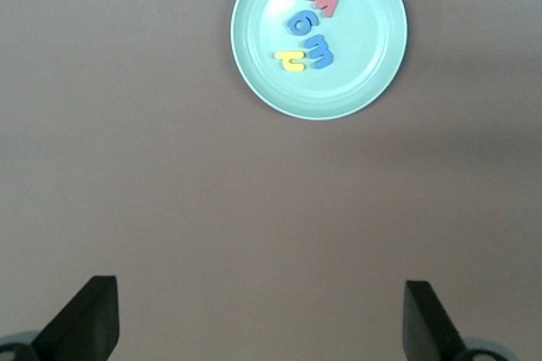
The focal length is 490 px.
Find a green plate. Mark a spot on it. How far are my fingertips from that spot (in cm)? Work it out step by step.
Where the fingertips would meet: pixel (262, 304), depth ≈ 16.4 cm
Green plate: pixel (262, 3), depth ≈ 56.3 cm
Forward = object depth − fingertip depth = 56.3 − 16.4 = 39.9 cm
Right of the fingertips ≈ -2.4 cm
Down from the fingertips ≈ -19.8 cm
Distance = √(forward² + right² + down²) = √(39.9² + (-2.4)² + (-19.8)²) = 44.6 cm
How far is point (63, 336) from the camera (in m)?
0.12
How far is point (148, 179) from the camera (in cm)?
62.6
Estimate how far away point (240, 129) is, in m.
0.61
